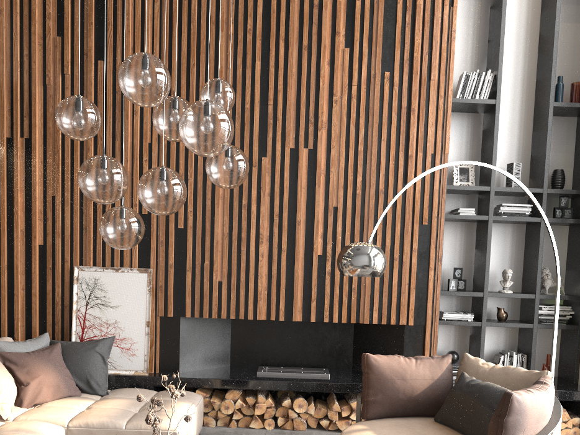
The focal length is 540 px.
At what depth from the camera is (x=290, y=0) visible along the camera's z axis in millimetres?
5313

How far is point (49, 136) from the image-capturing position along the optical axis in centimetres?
522

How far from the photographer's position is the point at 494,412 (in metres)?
3.05

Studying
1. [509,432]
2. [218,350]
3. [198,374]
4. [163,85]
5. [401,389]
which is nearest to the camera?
[163,85]

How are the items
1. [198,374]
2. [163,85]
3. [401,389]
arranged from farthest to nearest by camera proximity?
[198,374] > [401,389] > [163,85]

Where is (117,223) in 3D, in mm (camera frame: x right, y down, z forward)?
(-918, 33, 2927)

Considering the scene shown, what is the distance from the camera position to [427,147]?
5187 millimetres

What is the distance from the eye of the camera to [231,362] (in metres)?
5.49

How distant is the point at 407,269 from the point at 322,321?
0.94 meters

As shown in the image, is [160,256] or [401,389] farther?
[160,256]

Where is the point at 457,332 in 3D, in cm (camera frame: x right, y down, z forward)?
(175, 119, 554)

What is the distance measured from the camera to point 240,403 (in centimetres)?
485

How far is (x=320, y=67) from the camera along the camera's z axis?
522 cm

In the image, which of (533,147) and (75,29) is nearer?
(75,29)

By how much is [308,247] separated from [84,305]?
217cm

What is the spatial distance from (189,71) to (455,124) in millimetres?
2662

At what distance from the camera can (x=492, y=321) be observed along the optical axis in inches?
211

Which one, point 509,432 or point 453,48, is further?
point 453,48

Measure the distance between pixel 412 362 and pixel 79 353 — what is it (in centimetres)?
280

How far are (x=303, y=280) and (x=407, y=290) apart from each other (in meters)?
0.99

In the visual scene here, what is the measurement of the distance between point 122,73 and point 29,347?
303cm

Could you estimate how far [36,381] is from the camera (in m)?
4.12

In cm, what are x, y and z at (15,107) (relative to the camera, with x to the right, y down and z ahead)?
(-250, -99, 522)
